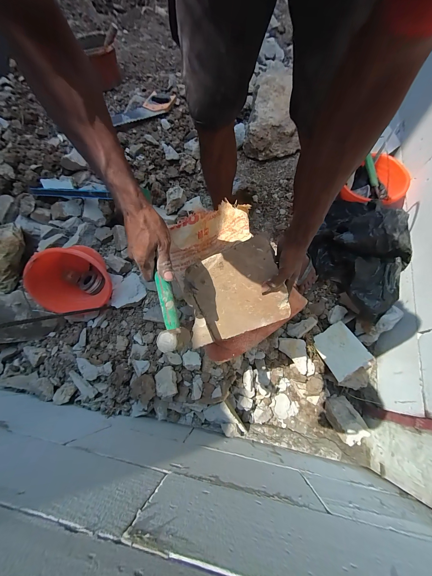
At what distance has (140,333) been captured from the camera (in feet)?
2.759

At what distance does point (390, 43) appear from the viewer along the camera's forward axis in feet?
0.809

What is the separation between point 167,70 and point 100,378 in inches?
65.70

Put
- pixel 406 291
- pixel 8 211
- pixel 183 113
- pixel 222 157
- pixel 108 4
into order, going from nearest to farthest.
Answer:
pixel 222 157, pixel 406 291, pixel 8 211, pixel 183 113, pixel 108 4

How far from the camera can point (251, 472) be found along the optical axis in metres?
0.500

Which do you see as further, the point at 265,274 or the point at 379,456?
the point at 379,456

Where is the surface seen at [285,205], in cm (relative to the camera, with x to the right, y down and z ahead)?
(32.1, -37.8, 103.4)

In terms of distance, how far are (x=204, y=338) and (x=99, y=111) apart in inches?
18.53

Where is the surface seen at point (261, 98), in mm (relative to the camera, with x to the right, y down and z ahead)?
(214, -892, 1057)

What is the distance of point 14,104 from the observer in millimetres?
1194

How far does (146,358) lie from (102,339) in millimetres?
181

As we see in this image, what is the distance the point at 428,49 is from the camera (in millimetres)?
240

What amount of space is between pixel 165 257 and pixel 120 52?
1.764 meters

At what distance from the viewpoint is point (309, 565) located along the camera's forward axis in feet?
0.863

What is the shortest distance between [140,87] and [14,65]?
0.783 m

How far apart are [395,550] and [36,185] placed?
152.1cm

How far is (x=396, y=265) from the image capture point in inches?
30.98

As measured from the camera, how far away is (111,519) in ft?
0.895

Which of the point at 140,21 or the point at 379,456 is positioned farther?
the point at 140,21

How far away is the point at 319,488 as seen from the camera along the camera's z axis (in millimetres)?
486

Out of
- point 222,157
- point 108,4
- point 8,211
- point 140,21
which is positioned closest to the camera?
point 222,157

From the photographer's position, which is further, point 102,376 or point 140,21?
point 140,21

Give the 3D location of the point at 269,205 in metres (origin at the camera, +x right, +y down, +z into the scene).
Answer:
(0.247, -0.382, 1.041)
